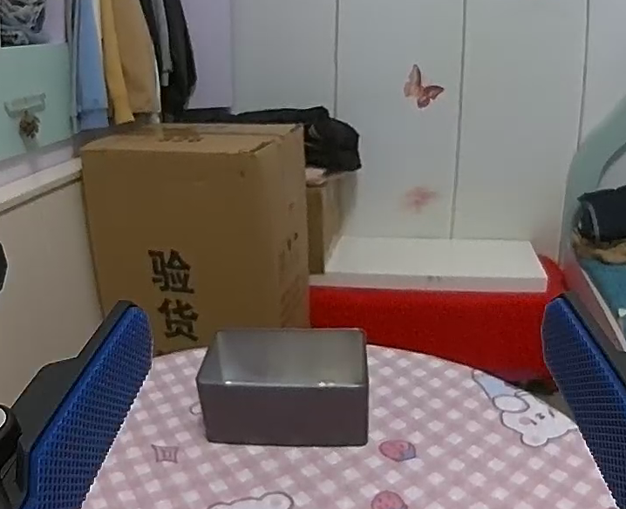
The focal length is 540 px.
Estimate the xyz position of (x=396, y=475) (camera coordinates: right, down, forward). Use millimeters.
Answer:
(66, 186, 419)

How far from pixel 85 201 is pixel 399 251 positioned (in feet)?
3.140

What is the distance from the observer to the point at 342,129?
150.9cm

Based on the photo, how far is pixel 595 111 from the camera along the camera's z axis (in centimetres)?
150.8

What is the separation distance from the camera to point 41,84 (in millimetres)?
1099

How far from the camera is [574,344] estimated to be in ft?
0.327

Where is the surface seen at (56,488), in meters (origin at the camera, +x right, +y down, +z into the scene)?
(-0.042, 0.040, 0.076)

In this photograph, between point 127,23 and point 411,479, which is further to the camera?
point 127,23

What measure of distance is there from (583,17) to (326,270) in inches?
44.13

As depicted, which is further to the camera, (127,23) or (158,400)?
(127,23)

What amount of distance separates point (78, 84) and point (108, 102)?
0.294 ft

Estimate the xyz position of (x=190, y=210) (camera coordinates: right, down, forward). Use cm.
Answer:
(-25.3, -8.7, 109.5)

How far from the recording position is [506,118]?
5.204 ft

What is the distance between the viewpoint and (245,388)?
433 millimetres

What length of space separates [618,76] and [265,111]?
1133 millimetres

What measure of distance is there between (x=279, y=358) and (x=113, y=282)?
879mm

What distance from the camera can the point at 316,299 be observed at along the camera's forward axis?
153.3cm

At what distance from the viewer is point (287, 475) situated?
0.425 metres

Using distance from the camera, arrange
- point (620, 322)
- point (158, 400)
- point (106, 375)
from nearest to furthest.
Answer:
point (106, 375) < point (158, 400) < point (620, 322)

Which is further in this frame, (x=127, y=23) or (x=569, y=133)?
(x=569, y=133)

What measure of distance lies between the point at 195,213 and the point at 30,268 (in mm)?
379

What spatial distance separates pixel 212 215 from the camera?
3.573ft

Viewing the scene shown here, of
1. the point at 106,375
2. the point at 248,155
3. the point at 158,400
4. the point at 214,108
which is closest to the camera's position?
the point at 106,375
